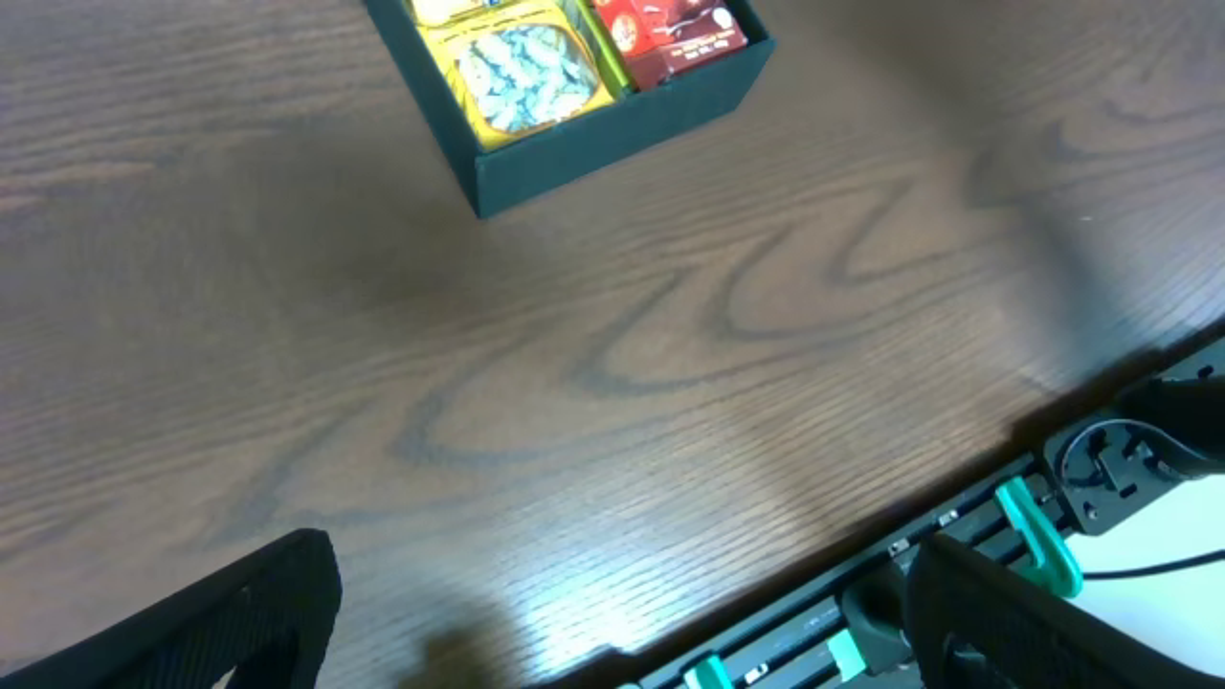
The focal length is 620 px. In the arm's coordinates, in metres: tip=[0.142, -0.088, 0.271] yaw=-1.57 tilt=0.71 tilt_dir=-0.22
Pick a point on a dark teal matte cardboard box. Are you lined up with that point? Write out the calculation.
Dark teal matte cardboard box: pixel (512, 173)
Where the gripper would land if lowered straight down: (524, 512)
Offset right in the picture ≈ -0.017 m
Offset up in the picture ≈ 0.192 m
Picture right, in the arm's axes = (cos(yaw), sin(yaw)) = (cos(-1.57), sin(-1.57)) = (0.001, -1.000)
Picture up, in the arm's axes = (-sin(yaw), cos(yaw)) = (1.000, 0.001)
Move = offset right * picture right + offset up * picture up = -0.017 * (0.001, -1.000) + 0.192 * (1.000, 0.001) = (0.192, 0.017) m
Target = tip + move = (0.142, -0.088) + (0.192, 0.017) = (0.334, -0.071) m
Length of the move = sqrt(0.192^2 + 0.017^2) = 0.193 m
Lined up (within 0.02 m)? 0.193 >= 0.02, so no
